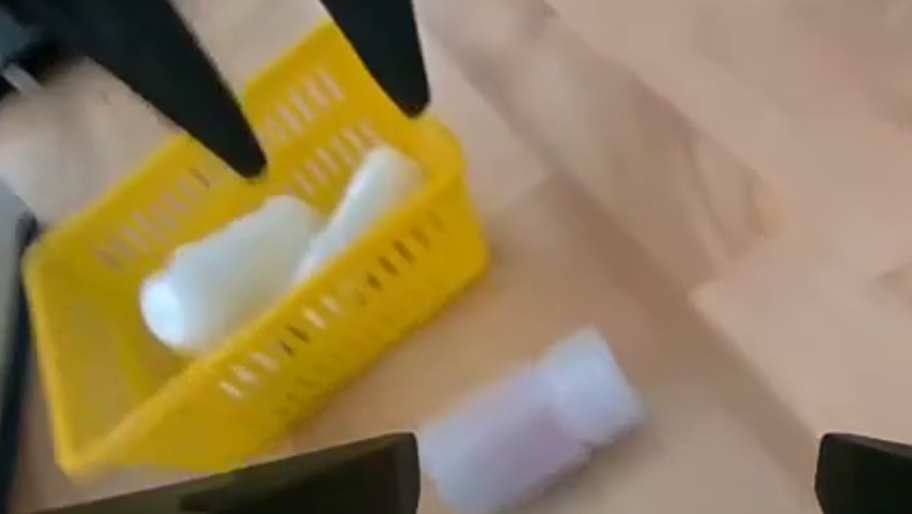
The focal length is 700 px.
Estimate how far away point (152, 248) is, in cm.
28.2
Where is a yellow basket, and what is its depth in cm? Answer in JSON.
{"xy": [159, 408], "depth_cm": 20.8}
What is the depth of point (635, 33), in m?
0.290
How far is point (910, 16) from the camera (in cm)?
25.0
